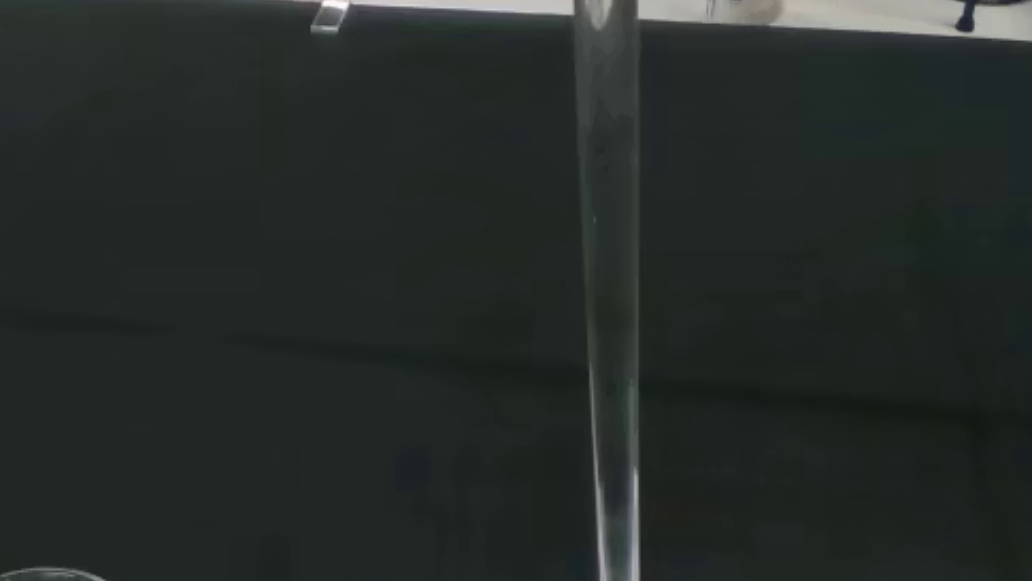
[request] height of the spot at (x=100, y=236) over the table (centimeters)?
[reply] 0.0cm
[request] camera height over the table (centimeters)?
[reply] 39.2cm
